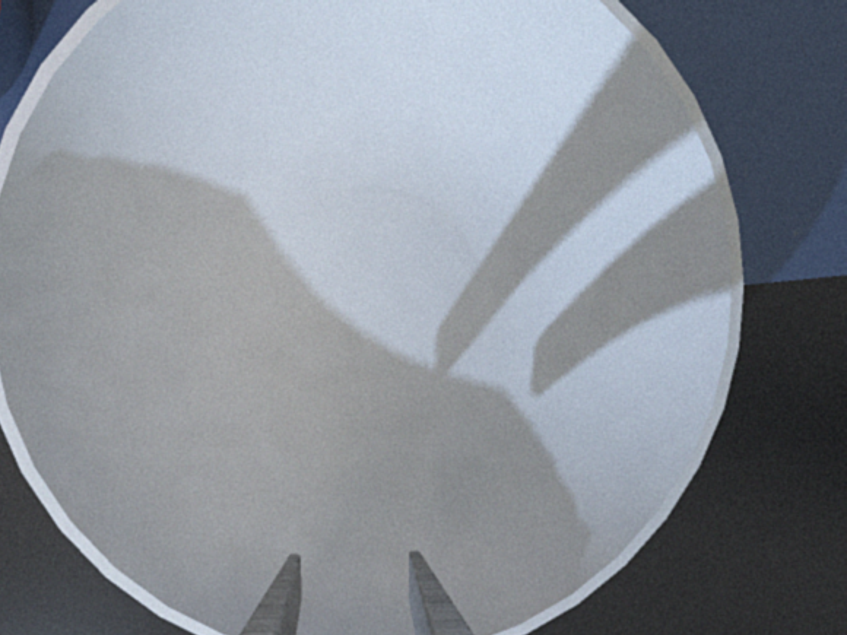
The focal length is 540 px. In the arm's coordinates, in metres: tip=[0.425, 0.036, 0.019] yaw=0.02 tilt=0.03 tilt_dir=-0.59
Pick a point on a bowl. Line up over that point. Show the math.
Bowl: at (358, 305)
Spot straight below the gripper: (352, 540)
Offset right in the picture: about 0.002 m
Offset up in the picture: about 0.067 m
Picture right, in the arm's axes = (cos(yaw), sin(yaw)) = (cos(0.02), sin(0.02)) = (1.000, 0.020)
Picture up, in the arm's axes = (-sin(yaw), cos(yaw)) = (-0.020, 1.000)
Move = offset right * picture right + offset up * picture up = 0.002 * (1.000, 0.020) + 0.067 * (-0.020, 1.000) = (0.001, 0.067) m
New position = tip + move = (0.425, 0.036) + (0.001, 0.067) = (0.426, 0.103) m
Distance to move = sqrt(0.001^2 + 0.067^2) = 0.067 m
Lined up to begin with (within 0.02 m)? 0.067 >= 0.02, so no
